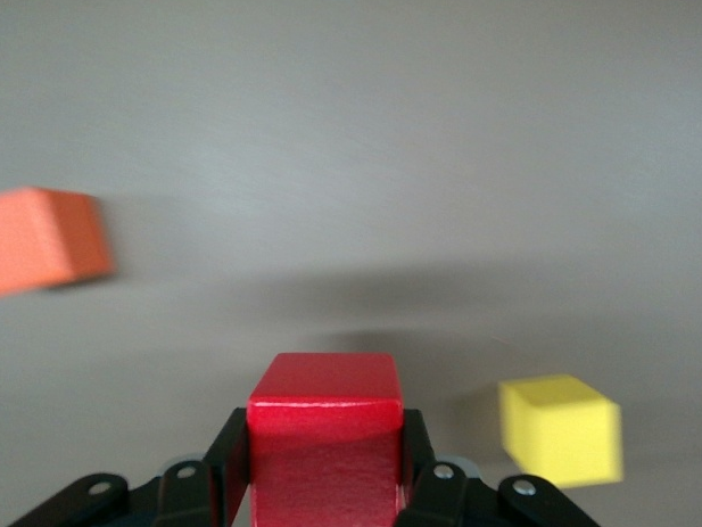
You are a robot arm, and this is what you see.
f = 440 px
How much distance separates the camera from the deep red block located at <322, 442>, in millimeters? 141 mm from the camera.
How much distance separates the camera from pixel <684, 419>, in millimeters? 309 mm from the camera.
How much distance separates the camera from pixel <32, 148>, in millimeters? 271 mm from the camera.
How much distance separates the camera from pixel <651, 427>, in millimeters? 309 mm from the camera.
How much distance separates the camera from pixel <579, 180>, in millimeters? 284 mm from the camera.
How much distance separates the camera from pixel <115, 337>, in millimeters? 286 mm from the camera.
